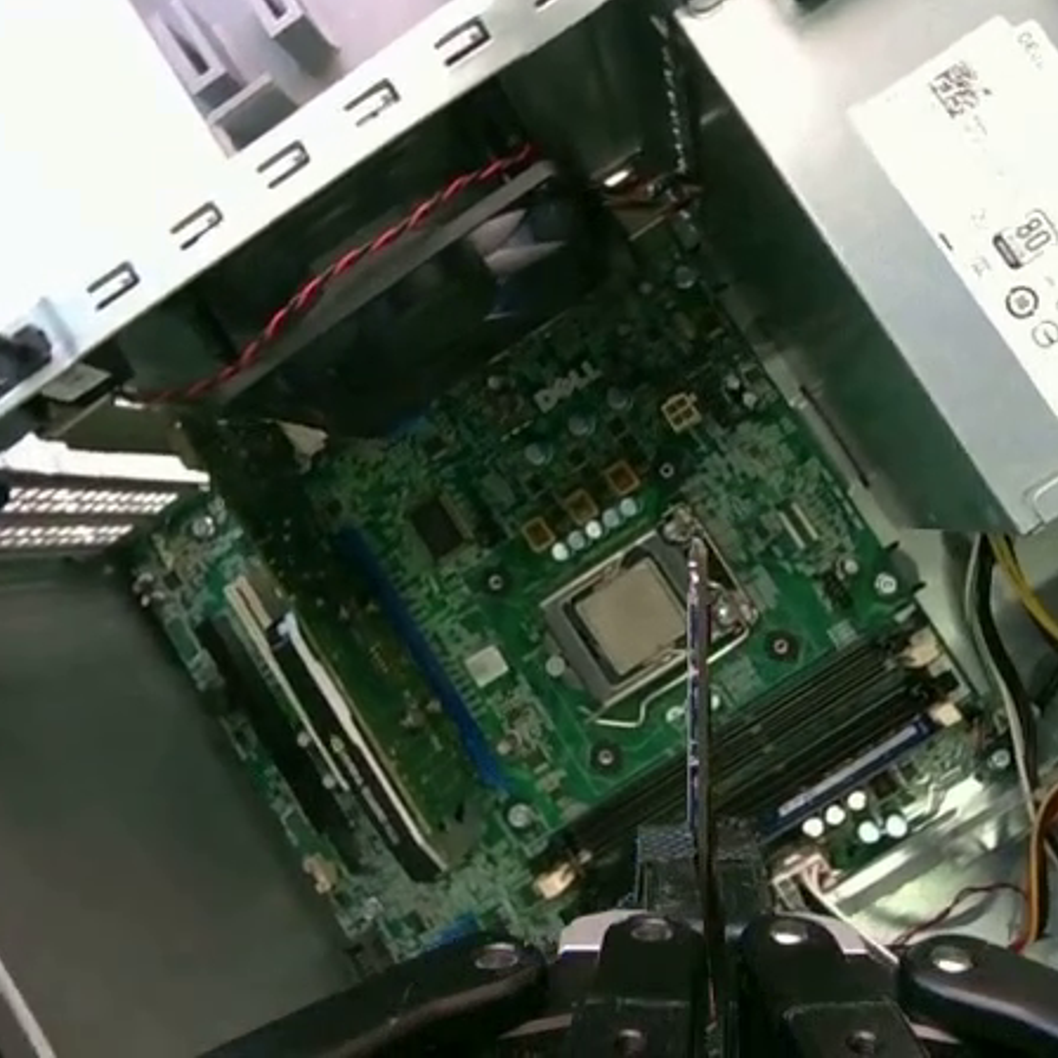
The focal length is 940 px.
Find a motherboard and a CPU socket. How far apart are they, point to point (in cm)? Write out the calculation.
Motherboard: at (423, 619), depth ≈ 34.6 cm
CPU socket: at (617, 619), depth ≈ 33.4 cm
Difference in the image plane ≈ 7.2 cm
Depth difference = 34.6 − 33.4 = 1.2 cm
Straight-line distance = √(difference in the image plane² + depth difference²) = √(7.2² + 1.2²) = 7.3 cm
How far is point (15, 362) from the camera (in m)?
0.19
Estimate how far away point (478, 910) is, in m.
0.34
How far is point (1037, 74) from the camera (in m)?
0.19
